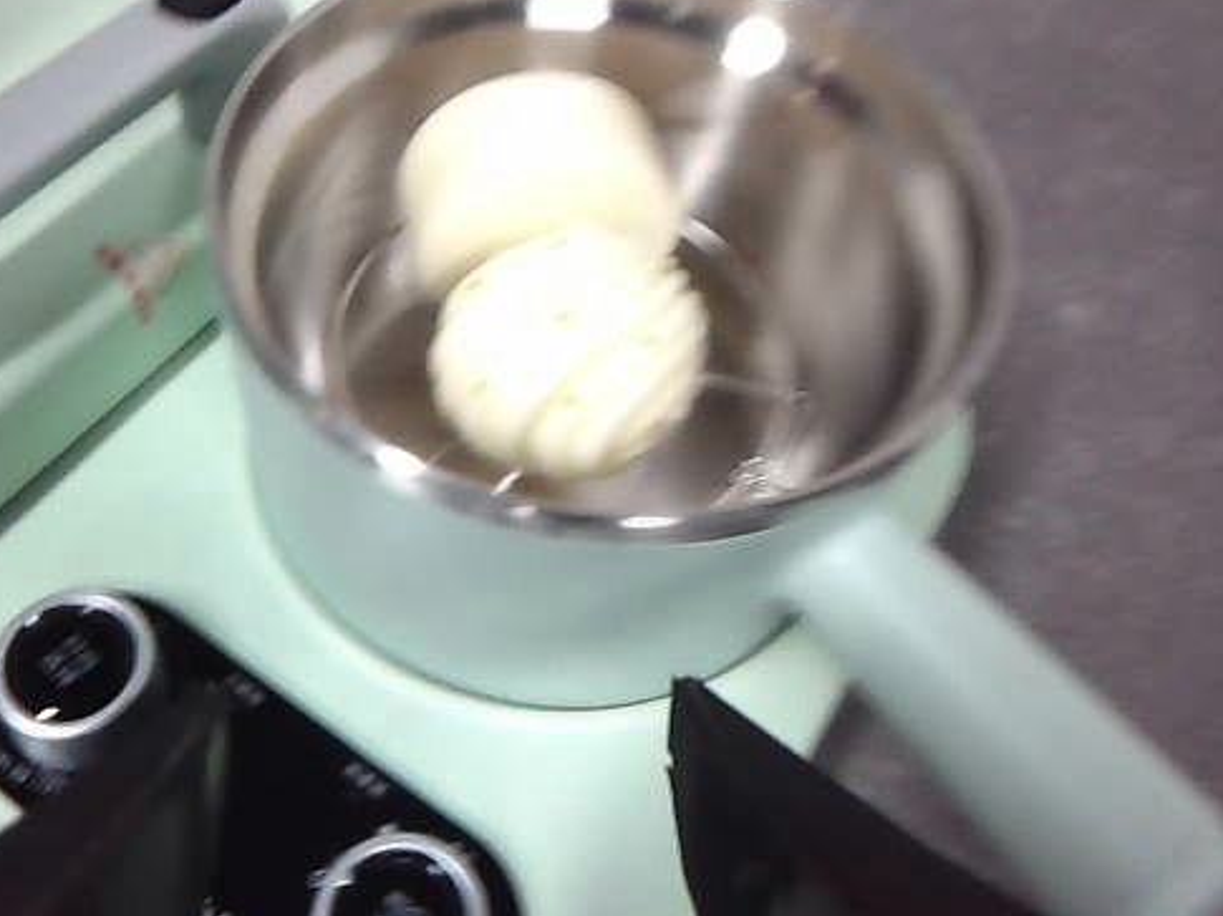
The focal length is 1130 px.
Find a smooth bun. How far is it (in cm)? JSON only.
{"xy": [528, 160], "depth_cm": 24.8}
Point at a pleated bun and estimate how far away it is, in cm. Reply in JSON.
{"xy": [571, 346], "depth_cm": 22.3}
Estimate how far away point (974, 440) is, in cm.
36.9
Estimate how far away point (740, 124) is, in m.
0.270
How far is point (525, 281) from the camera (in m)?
0.230
